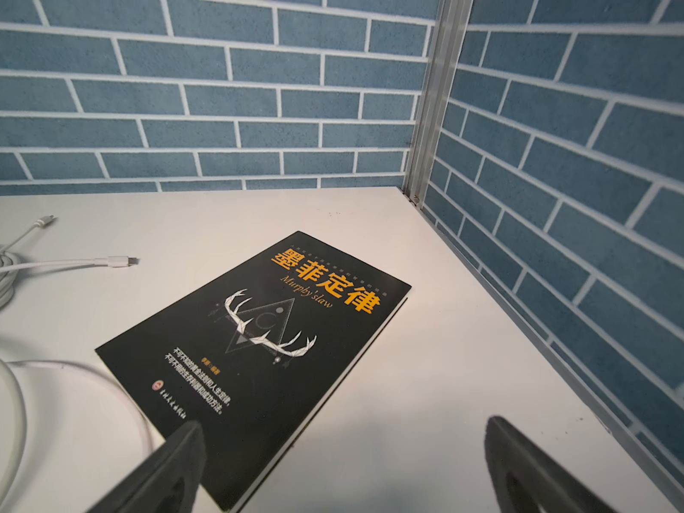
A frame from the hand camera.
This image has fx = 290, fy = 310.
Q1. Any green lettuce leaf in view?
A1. nope

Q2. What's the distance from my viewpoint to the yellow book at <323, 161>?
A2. I can't find the yellow book in this picture.

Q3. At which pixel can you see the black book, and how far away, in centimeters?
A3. <260, 337>, 21.9 centimeters

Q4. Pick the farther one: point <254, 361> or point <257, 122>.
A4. point <257, 122>

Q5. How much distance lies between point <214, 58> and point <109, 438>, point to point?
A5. approx. 40.5 centimeters

